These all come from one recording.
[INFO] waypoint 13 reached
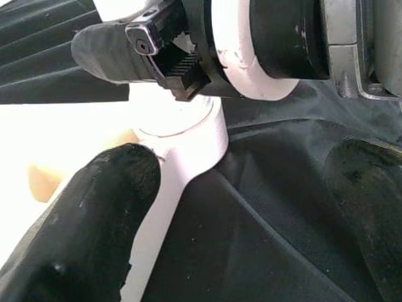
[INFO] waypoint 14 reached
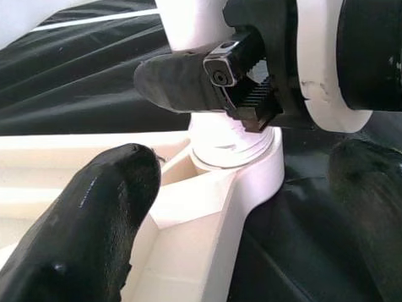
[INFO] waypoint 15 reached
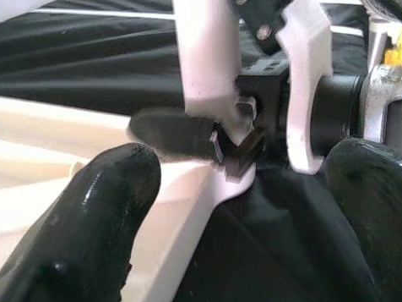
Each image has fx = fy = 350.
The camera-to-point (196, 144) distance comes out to 18 cm.
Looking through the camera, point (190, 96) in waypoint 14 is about 14 cm away.
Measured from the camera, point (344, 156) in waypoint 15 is 9 cm away.
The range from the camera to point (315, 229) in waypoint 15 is 22 cm.
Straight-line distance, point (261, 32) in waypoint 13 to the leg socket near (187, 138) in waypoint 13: 13 cm.
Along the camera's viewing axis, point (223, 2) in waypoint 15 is 16 cm out.
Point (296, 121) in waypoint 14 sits 12 cm from the camera.
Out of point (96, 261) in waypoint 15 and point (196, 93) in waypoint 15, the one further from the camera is point (196, 93) in waypoint 15.
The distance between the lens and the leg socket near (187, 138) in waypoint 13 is 22 cm.
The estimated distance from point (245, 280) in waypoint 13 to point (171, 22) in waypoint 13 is 14 cm.
